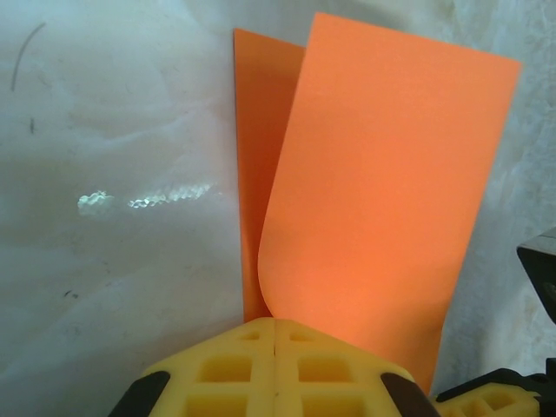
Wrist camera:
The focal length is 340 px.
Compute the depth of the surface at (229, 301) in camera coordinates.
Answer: About 88mm.
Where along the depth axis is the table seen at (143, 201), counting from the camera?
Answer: About 73mm.
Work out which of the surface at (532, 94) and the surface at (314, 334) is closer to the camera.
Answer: The surface at (314, 334).
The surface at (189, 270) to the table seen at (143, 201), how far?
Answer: About 19mm.
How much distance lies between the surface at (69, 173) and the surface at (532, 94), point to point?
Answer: About 279mm.
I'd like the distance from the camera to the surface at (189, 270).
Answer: About 81mm.
